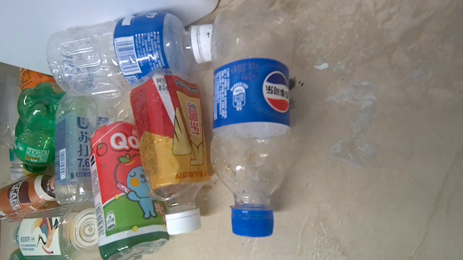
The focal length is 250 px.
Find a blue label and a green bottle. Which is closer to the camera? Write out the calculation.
Blue label: at (251, 84), depth ≈ 16.4 cm
Green bottle: at (38, 100), depth ≈ 31.5 cm
Depths: 16.4 < 31.5
Answer: blue label
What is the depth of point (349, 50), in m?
0.18
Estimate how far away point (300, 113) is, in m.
0.20
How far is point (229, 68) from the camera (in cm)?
17.2
